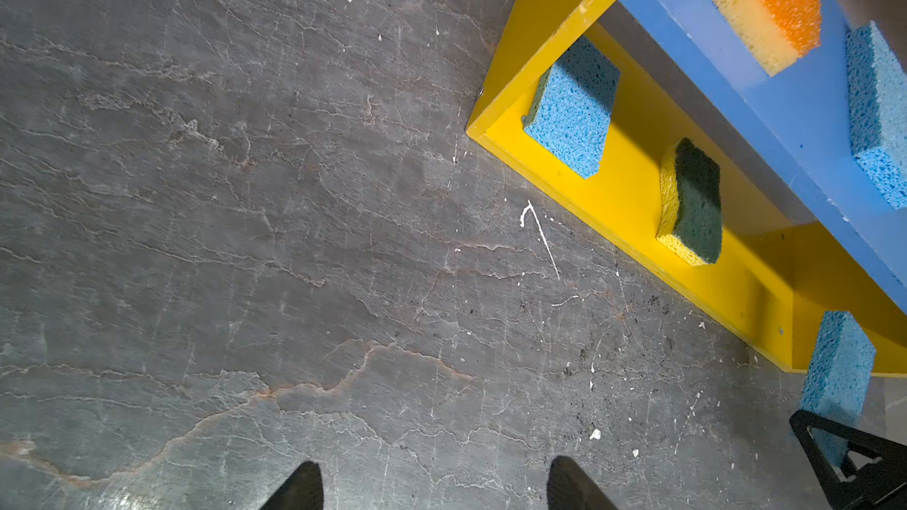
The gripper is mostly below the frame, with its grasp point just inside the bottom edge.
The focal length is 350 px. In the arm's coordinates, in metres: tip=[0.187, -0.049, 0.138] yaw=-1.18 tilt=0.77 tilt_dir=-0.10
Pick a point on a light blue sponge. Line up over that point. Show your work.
Light blue sponge: pixel (843, 357)
Where the gripper would land: (343, 416)
Gap right in the picture ≈ 0.427 m
Gap up in the picture ≈ 0.031 m
Picture right, in the arm's axes = (cos(yaw), sin(yaw)) = (cos(-1.18), sin(-1.18)) = (0.381, -0.925)
Picture up, in the arm's axes = (-sin(yaw), cos(yaw)) = (0.925, 0.381)
Move = gap right × picture right + gap up × picture up = 0.427 × (0.381, -0.925) + 0.031 × (0.925, 0.381) = (0.191, -0.383) m
Goal = tip + move = (0.187, -0.049) + (0.191, -0.383) = (0.378, -0.432) m
Length of the move = √(0.191² + (-0.383)²) = 0.428 m
Lined up already (within 0.02 m)? 0.428 ≥ 0.02, so no
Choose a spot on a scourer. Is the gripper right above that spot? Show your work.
Scourer: pixel (688, 174)
Where the gripper would land: (343, 416)
Gap right in the picture ≈ 0.328 m
Gap up in the picture ≈ 0.202 m
Picture right, in the arm's axes = (cos(yaw), sin(yaw)) = (cos(-1.18), sin(-1.18)) = (0.381, -0.925)
Picture up, in the arm's axes = (-sin(yaw), cos(yaw)) = (0.925, 0.381)
Move = gap right × picture right + gap up × picture up = 0.328 × (0.381, -0.925) + 0.202 × (0.925, 0.381) = (0.312, -0.226) m
Goal = tip + move = (0.187, -0.049) + (0.312, -0.226) = (0.499, -0.275) m
Length of the move = √(0.312² + (-0.226)²) = 0.385 m
Lined up (within 0.02 m)? 0.385 ≥ 0.02, so no
